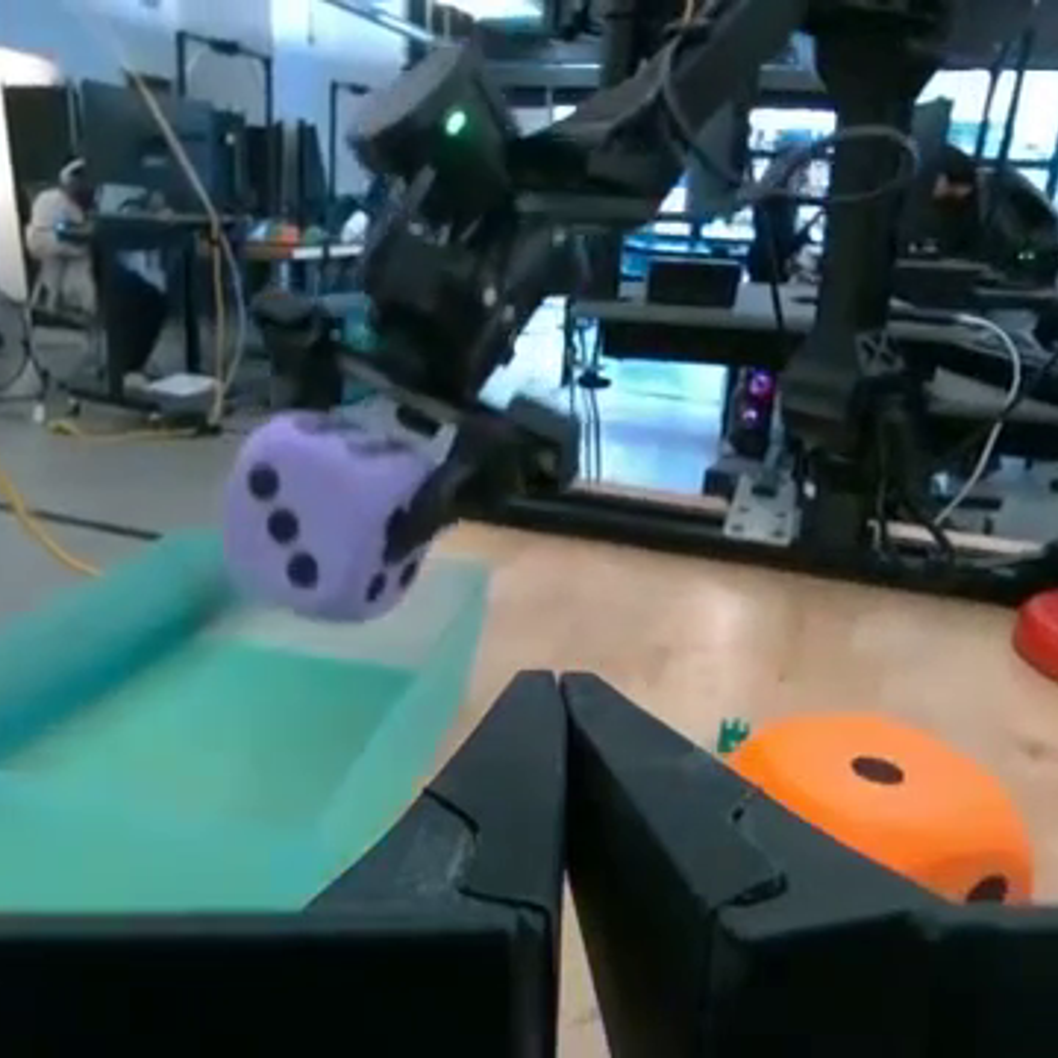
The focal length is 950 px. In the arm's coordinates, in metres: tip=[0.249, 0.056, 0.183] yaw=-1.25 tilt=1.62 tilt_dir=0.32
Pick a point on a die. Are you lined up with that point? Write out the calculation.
Die: pixel (333, 515)
Going straight down, the gripper lands: below the image
Error right in the image ≈ -0.067 m
Error up in the image ≈ 0.314 m
Image right, in the arm's axes = (cos(yaw), sin(yaw)) = (cos(-1.25), sin(-1.25)) = (0.315, -0.949)
Image up, in the arm's axes = (-sin(yaw), cos(yaw)) = (0.949, 0.315)
Move = error right × image right + error up × image up = -0.067 × (0.315, -0.949) + 0.314 × (0.949, 0.315) = (0.277, 0.162) m
Target = tip + move = (0.249, 0.056) + (0.277, 0.162) = (0.526, 0.218) m
Distance to move = √(0.277² + 0.162²) = 0.321 m
Lined up (within 0.02 m)? 0.321 ≥ 0.02, so no
